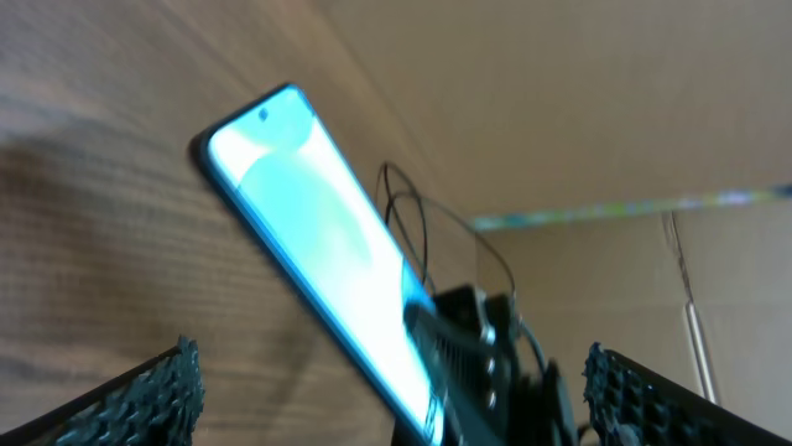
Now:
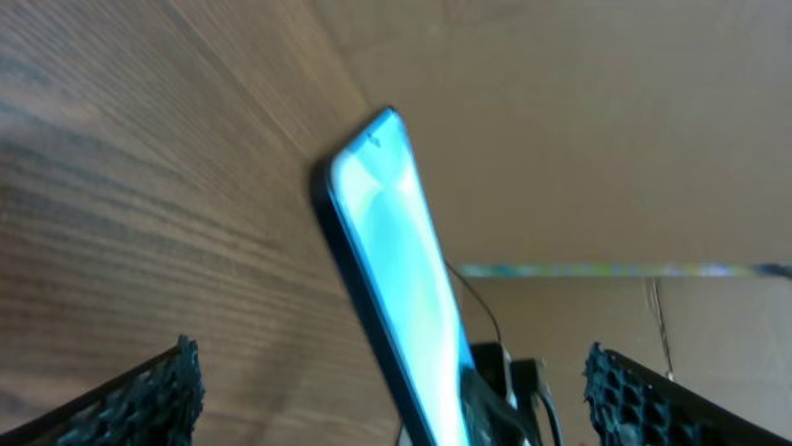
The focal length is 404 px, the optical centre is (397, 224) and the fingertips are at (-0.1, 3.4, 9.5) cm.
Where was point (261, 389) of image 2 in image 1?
[282, 347]
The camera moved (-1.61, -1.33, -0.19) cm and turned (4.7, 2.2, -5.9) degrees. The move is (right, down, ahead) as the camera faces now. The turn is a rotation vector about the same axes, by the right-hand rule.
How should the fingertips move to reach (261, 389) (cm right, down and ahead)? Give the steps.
Same point in image 1: (282, 347)
Lens distortion: small
Corrected for the turn = (282, 347) rotated by (-4.7, -2.2, 5.9) degrees = (247, 372)
Parallax in y = 372 - 389 = -17 px
Pixels from centre = 372 - 224 = 148 px
Depth = (focal length * move down - pixels from centre * move ahead) / parallax = (404 * (-1.33) - 148 * (-0.19)) / (-17) = (-537.32 - (-28.12)) / (-17) = -509.2 / (-17) = 30.0 cm
Right of the camera ≈ -10.1 cm
Down from the camera ≈ 12.4 cm
Offset = (right, down, depth) - fingertips = (-10.1, 12.4, 30.0) - (-0.1, 3.4, 9.5) = (-10.0, 9.0, 20.5) cm
Would closing now pinch that exact spot? no
